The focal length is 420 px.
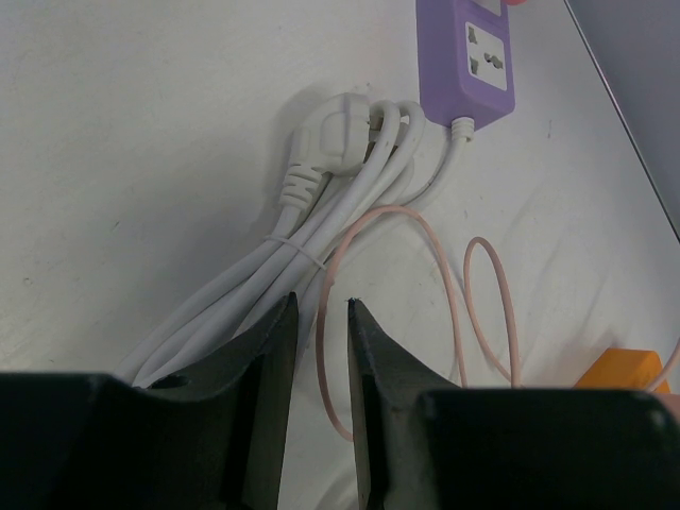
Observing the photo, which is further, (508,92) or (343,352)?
(508,92)

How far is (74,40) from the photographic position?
0.15m

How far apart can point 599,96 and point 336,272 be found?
34.3cm

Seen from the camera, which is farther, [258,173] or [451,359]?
[451,359]

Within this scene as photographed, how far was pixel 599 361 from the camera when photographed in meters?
0.32

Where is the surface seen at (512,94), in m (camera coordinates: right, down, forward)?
(0.103, -0.097, 0.245)

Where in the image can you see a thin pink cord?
[452,308]

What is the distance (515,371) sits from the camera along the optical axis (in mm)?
257

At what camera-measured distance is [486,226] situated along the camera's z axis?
26.5cm

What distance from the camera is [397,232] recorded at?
0.732 ft

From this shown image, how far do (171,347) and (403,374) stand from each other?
0.318ft

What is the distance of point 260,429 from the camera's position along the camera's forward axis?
8.9cm

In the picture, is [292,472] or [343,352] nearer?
[292,472]

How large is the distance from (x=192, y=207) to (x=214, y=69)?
0.06m

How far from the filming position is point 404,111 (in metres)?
0.19

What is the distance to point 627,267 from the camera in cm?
36.5

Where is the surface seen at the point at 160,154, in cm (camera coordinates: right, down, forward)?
(-6.9, -4.0, 16.2)

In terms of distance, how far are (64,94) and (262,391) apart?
0.431ft
